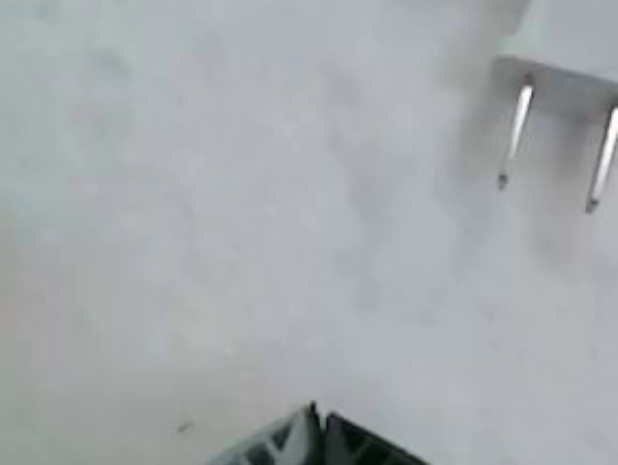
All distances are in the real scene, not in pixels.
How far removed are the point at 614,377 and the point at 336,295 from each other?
42 mm

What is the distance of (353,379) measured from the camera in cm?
14.1

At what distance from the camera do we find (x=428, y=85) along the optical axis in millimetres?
146

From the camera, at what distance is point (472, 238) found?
140mm

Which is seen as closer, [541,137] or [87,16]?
[541,137]

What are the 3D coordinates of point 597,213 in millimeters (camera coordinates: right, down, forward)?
(41, -3, 136)

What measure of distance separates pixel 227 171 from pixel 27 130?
3.6 cm

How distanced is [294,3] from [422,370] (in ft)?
0.199

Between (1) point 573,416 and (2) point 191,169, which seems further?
(2) point 191,169

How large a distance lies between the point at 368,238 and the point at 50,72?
6.1 cm

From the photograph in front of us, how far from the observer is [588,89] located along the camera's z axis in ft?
0.432

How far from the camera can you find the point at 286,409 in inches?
5.62

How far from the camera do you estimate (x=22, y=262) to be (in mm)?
159

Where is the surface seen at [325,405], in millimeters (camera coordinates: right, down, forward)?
(2, 25, 141)

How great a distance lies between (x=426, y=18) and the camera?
0.148 m

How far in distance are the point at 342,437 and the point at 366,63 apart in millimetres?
59

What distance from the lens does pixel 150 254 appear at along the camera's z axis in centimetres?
15.3

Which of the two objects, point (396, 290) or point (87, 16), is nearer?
point (396, 290)

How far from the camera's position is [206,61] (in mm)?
157

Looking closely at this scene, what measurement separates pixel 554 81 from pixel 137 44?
68mm

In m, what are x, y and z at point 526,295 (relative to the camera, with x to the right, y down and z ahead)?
(0.031, 0.009, 0.136)
